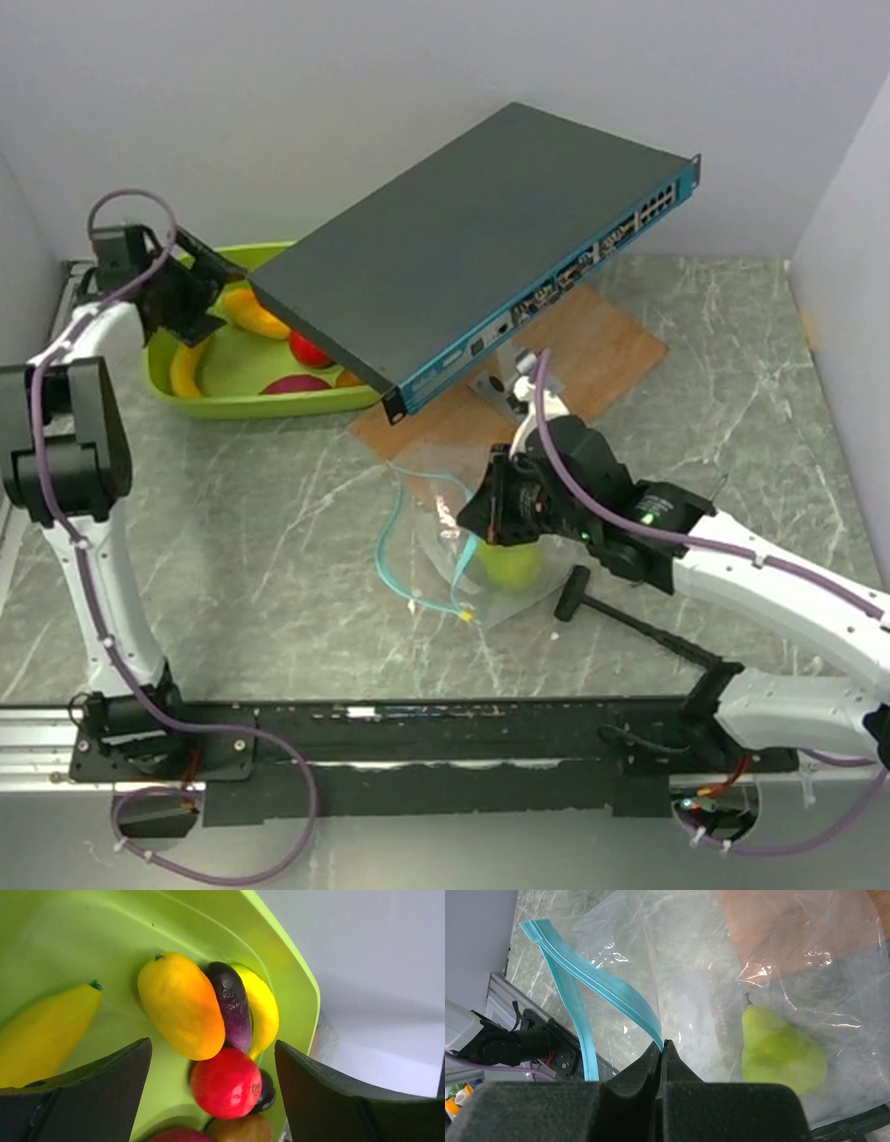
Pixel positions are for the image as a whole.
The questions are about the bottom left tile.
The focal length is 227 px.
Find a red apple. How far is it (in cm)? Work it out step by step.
Position in the image: (225, 1081)
Endpoints: (196, 1102), (258, 1067)
Apparent span = sqrt((258 - 196)^2 + (1102 - 1067)^2) = 71 px
Real span ≈ 7.6 cm
Depth = focal length * real span / apparent span = 227 * 7.6 / 71 = 24.3 cm
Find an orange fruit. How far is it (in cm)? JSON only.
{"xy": [178, 1000], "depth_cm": 16.3}
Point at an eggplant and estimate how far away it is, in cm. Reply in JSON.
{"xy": [231, 1003], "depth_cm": 21.9}
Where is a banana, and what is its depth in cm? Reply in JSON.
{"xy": [265, 1014], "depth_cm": 28.2}
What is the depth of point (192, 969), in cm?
17.0
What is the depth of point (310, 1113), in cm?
8.8
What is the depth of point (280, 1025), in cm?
31.6
